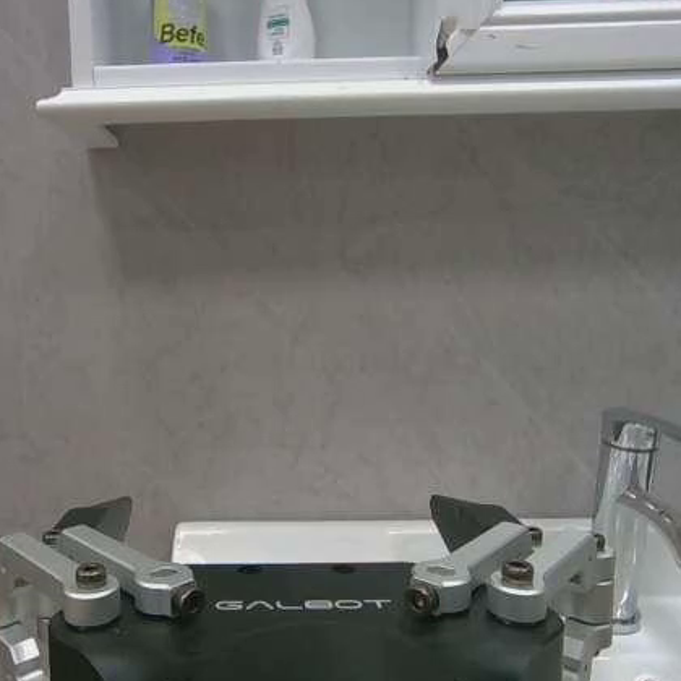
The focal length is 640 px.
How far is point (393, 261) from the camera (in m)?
0.591
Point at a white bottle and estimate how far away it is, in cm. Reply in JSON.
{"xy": [287, 29], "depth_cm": 50.2}
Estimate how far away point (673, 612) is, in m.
0.568
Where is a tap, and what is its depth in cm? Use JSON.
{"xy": [629, 435], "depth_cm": 51.0}
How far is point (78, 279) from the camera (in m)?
0.606
